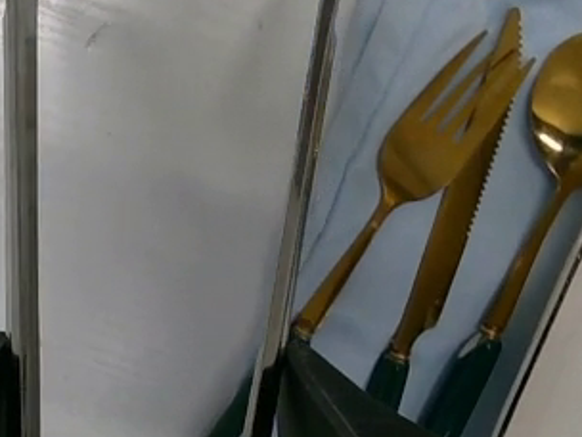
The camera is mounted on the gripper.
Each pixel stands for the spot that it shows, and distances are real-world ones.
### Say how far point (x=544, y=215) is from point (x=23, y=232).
168 mm

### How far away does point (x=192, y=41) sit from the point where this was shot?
230 mm

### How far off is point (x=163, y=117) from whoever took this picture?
234 mm

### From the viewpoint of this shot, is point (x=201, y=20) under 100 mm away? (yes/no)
no

